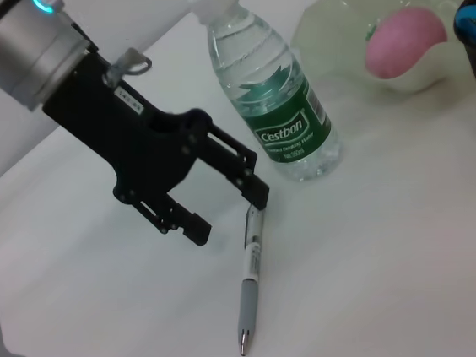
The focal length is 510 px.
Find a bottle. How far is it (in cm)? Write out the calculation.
Pixel: (257, 68)
Edges: (229, 98), (294, 59)
Apparent size = sqrt((294 - 229)^2 + (98 - 59)^2) = 76 px
Actual size ≈ 5.7 cm
Distance from the camera = focal length * actual size / apparent size = 510 * 5.7 / 76 = 38.2 cm
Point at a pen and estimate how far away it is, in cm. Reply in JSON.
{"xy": [255, 216], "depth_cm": 42.5}
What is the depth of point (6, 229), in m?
0.693
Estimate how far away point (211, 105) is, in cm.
62.5
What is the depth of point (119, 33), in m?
0.888
